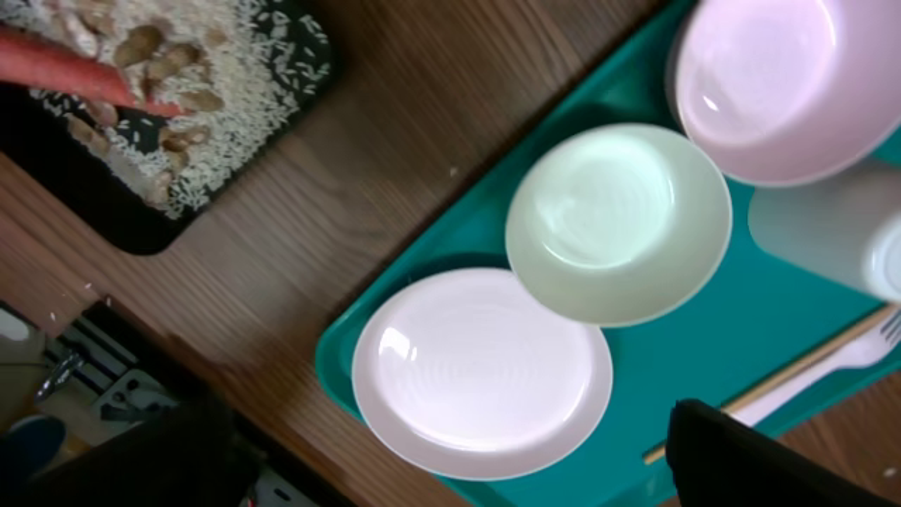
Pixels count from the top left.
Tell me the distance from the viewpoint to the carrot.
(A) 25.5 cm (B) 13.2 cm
A
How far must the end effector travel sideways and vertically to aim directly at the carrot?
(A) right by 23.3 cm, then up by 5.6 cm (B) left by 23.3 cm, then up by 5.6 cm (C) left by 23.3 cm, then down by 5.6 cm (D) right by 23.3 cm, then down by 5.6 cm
B
